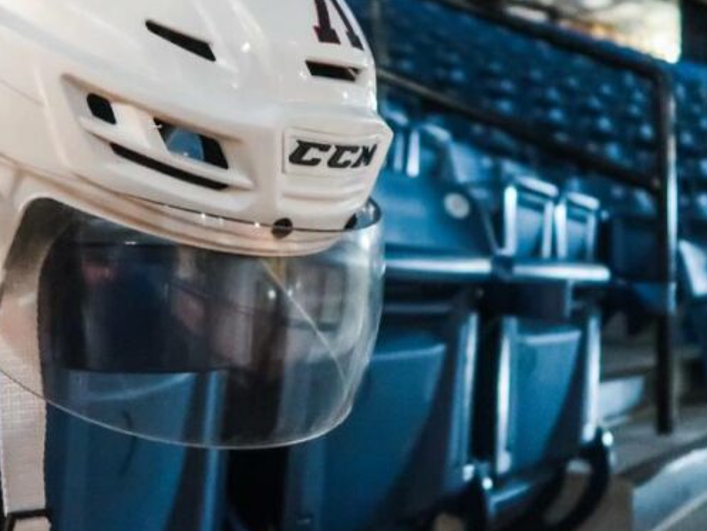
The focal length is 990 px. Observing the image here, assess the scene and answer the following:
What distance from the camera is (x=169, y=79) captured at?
0.60 metres

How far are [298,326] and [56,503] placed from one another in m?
0.21

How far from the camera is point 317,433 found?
717 mm

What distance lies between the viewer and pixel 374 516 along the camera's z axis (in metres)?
1.14

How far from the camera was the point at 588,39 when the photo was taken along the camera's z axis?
9.39 feet

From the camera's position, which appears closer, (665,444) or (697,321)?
(665,444)

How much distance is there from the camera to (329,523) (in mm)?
1081

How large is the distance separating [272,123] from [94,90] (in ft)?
0.36

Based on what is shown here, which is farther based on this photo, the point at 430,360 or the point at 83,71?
the point at 430,360

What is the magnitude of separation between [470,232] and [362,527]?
53cm

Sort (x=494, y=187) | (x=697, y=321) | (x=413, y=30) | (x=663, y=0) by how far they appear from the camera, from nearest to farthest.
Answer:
(x=494, y=187), (x=697, y=321), (x=413, y=30), (x=663, y=0)

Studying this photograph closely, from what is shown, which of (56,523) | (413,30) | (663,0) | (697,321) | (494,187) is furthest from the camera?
(663,0)

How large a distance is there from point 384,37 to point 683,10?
10512 millimetres

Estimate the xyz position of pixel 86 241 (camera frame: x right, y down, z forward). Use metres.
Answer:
(-0.16, -0.02, 0.60)

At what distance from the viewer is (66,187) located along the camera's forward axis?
59cm

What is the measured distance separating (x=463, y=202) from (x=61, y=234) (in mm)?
986

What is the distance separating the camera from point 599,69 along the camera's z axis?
307 inches

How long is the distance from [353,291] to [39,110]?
9.9 inches

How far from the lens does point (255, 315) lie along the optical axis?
0.65 m

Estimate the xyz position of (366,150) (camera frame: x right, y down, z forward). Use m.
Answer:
(0.01, -0.08, 0.69)

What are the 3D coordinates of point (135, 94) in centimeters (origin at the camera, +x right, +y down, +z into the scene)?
(-13, -10, 59)

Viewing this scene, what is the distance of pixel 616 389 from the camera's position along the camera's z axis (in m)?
2.40

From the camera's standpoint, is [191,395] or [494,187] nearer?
[191,395]
